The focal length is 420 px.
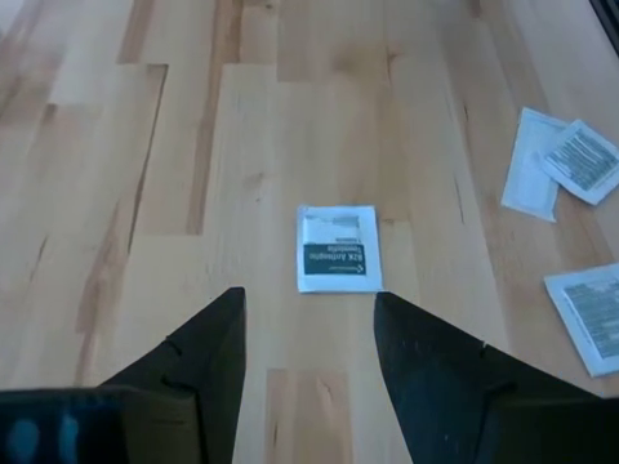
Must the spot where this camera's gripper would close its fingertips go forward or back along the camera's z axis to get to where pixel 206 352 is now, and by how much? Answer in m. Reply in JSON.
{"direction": "back", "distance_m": 0.040}

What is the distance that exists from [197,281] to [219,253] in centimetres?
2.2

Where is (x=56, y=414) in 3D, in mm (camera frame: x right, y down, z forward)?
(-22, 16, 34)

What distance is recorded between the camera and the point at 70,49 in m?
0.330

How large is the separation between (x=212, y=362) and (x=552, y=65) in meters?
0.380

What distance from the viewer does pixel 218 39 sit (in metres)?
0.343

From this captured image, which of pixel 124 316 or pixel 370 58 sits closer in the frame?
pixel 124 316

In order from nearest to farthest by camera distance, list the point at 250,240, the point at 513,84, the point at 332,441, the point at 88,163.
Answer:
the point at 332,441, the point at 250,240, the point at 88,163, the point at 513,84

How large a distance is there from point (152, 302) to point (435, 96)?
250 mm

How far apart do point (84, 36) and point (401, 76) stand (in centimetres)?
26.5

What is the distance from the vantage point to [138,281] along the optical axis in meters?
0.240

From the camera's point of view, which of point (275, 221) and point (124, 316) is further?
point (275, 221)

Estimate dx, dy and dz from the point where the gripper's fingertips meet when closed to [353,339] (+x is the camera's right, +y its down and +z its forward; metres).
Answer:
(0.023, 0.039, 0.123)

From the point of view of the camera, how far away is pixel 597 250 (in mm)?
267

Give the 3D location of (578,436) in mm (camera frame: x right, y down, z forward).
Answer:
(29, 22, 46)

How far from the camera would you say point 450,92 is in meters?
0.326

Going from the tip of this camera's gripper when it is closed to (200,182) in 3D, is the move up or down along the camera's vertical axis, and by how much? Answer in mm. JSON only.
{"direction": "up", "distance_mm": 53}

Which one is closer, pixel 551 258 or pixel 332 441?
pixel 332 441

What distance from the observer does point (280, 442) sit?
0.675ft

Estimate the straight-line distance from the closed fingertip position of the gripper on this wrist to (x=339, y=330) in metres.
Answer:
0.130

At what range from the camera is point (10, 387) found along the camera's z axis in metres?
0.208

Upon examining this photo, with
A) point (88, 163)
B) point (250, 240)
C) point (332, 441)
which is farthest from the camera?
point (88, 163)

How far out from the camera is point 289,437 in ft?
0.679

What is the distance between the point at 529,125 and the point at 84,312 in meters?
0.323

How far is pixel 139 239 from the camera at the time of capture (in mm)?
253

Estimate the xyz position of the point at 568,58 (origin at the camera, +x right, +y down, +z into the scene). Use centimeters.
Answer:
(20.6, -13.9, 35.0)
